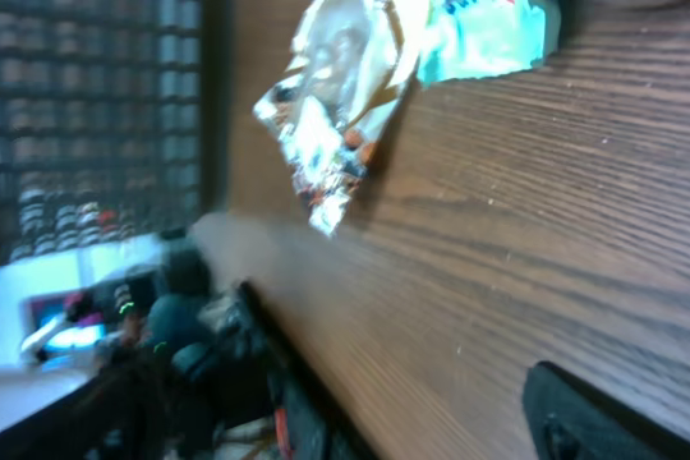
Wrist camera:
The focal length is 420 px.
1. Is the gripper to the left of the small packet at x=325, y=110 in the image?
No.
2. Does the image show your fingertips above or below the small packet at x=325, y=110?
Below.
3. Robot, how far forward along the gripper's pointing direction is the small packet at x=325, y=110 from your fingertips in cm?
Around 19.5 centimeters.
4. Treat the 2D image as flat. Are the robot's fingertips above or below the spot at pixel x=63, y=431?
Above.
